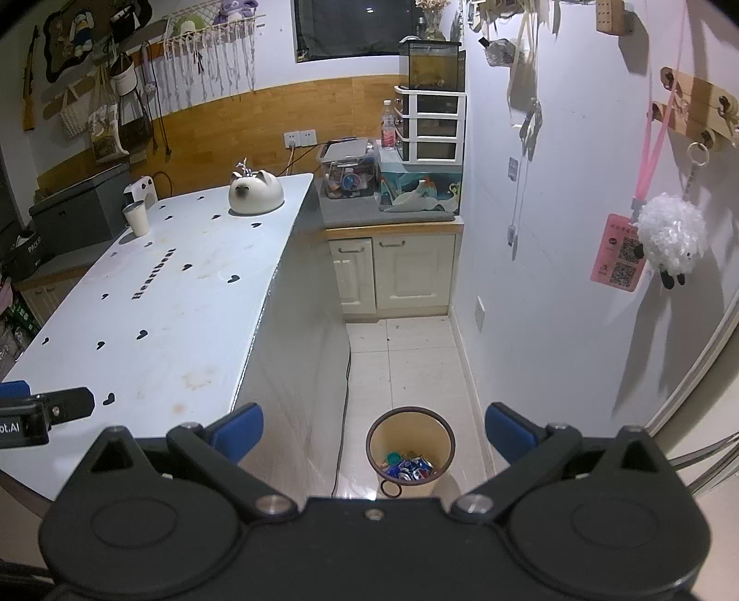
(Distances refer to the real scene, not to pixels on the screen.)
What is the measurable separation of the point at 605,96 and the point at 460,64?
83.7cm

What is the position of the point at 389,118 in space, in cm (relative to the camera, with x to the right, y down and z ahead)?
(5.1, -87.3, 130.0)

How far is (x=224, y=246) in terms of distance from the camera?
31.43 inches

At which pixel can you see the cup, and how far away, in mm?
(136, 217), 885 mm

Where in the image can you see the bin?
(410, 451)

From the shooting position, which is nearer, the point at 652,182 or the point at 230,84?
the point at 652,182

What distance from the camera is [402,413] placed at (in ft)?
3.288

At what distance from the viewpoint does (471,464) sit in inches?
43.71

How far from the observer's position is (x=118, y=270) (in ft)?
2.552

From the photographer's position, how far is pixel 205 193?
3.829 feet

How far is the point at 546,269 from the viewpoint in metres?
0.669

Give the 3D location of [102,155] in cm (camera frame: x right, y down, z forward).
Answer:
(-165.5, -100.0, 139.1)

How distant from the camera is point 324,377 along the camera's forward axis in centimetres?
102.7

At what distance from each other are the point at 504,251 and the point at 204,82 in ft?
5.668

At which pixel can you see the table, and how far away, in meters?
[161,301], 0.640 meters

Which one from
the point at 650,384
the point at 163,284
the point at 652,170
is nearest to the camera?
the point at 652,170

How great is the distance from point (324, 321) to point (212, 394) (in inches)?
25.78

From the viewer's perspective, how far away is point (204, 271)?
716mm

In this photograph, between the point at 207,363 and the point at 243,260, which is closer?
the point at 207,363

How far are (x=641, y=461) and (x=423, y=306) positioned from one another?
62.97 inches
